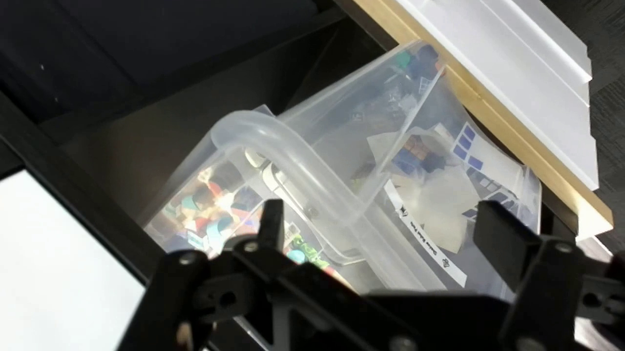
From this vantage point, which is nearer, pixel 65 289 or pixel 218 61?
pixel 65 289

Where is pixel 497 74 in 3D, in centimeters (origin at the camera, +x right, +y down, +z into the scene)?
(25.4, -14.2, 49.9)

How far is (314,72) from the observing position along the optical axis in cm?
49.2

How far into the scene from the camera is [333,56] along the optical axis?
18.30 inches

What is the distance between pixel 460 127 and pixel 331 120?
203 millimetres

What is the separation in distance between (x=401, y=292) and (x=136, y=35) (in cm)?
27.8

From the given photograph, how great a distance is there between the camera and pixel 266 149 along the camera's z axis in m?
0.181

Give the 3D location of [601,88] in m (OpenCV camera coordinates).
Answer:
(0.889, -0.272, 1.112)

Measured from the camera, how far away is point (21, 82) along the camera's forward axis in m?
0.222

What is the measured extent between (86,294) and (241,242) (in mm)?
103

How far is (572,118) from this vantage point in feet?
1.874

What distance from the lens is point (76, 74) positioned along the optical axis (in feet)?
0.771

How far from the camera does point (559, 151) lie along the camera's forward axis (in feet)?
1.521

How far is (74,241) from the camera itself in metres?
0.175

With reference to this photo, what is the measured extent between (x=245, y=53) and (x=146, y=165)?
128 millimetres

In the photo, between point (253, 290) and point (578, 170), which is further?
point (578, 170)

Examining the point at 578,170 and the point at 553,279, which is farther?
the point at 578,170

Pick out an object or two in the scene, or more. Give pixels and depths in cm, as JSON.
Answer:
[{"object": "bin", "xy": [327, 190], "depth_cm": 17.9}, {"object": "wooden counter", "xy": [481, 100], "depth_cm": 43.1}, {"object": "white door", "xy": [54, 273], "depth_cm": 16.6}]
